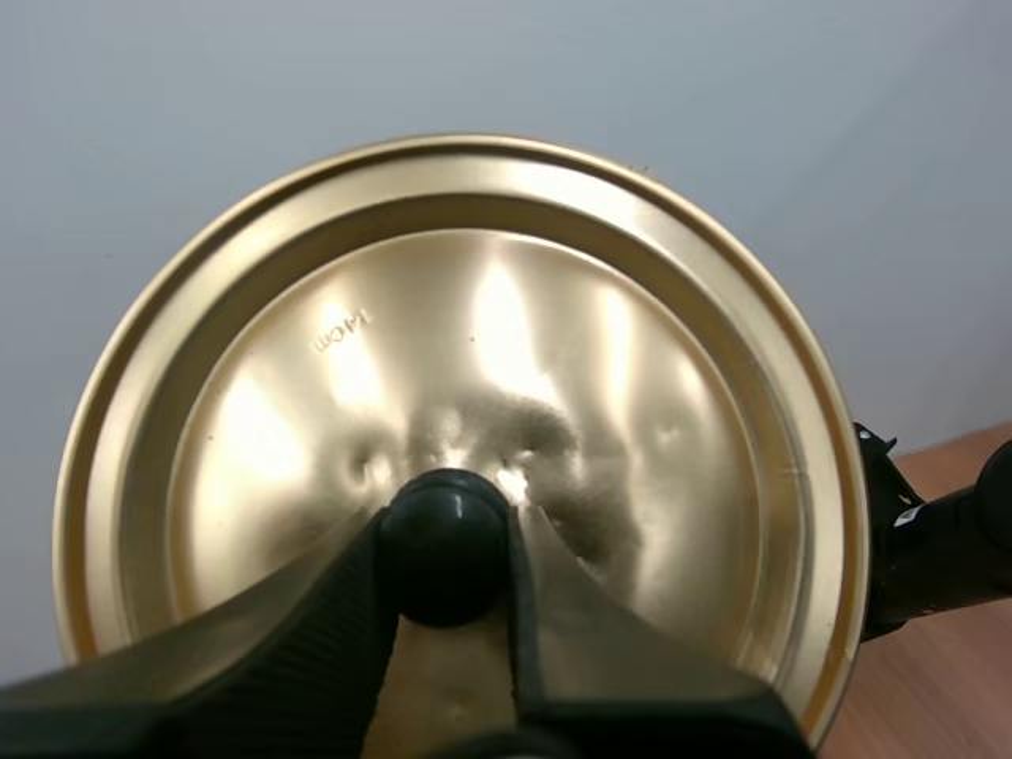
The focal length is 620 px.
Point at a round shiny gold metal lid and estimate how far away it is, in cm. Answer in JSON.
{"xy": [508, 309], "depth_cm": 14.7}
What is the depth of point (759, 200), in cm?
44.2
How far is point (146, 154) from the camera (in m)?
0.323
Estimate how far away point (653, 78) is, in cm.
37.5
